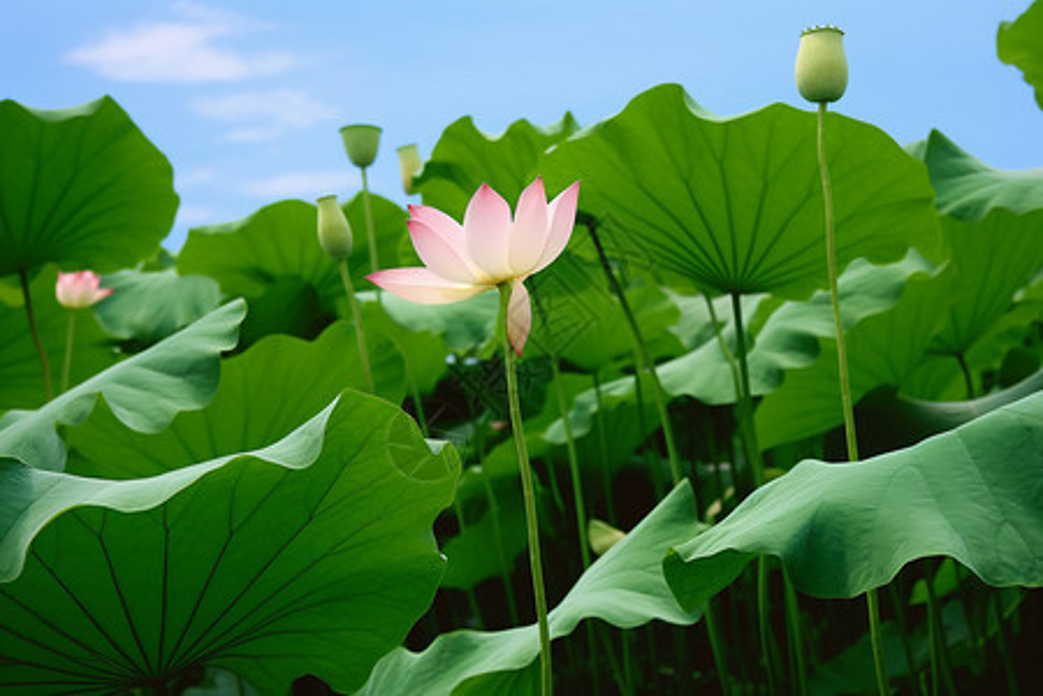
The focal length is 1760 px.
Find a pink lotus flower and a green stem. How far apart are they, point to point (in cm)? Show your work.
Pink lotus flower: at (485, 251), depth ≈ 151.9 cm
Green stem: at (833, 288), depth ≈ 177.6 cm
Difference in the image plane ≈ 34.7 cm
Depth difference = 177.6 - 151.9 = 25.7 cm
Distance = √(difference in the image plane² + depth difference²) = √(34.7² + 25.7²) = 43.2 cm
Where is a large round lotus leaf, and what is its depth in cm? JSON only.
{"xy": [745, 191], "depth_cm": 211.5}
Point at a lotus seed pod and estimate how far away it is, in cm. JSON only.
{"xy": [821, 63], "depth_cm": 174.6}
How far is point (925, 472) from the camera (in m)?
1.549
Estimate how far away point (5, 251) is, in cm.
287.7
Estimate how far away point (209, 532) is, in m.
1.734
